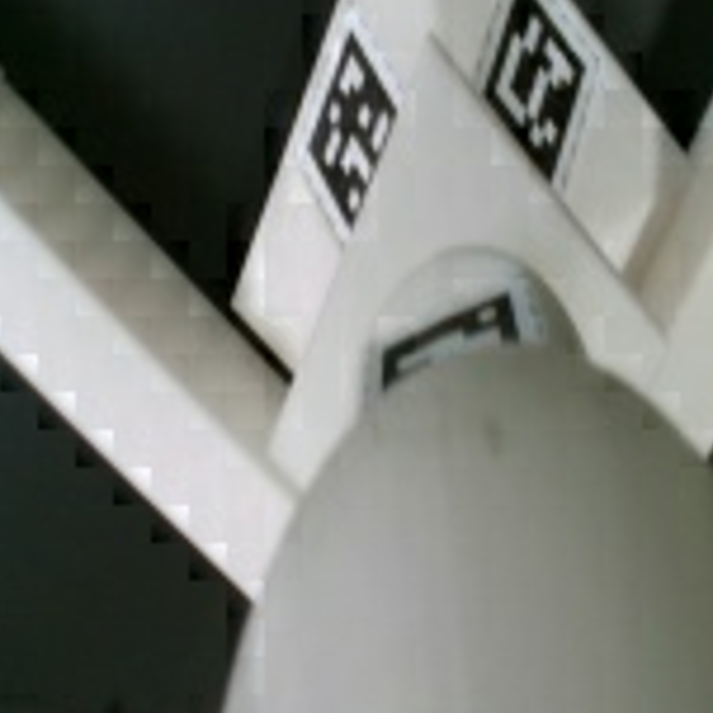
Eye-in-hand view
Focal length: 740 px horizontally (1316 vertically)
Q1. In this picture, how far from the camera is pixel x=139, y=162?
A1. From the viewpoint of this photo, pixel x=139, y=162 is 20.3 centimeters away.

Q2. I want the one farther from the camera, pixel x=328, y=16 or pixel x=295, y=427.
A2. Of the pair pixel x=328, y=16 and pixel x=295, y=427, the one farther out is pixel x=328, y=16.

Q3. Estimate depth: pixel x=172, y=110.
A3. Seen from the camera, pixel x=172, y=110 lies at a depth of 19.9 centimeters.

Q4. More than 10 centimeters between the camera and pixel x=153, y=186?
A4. yes

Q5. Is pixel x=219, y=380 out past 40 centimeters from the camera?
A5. no

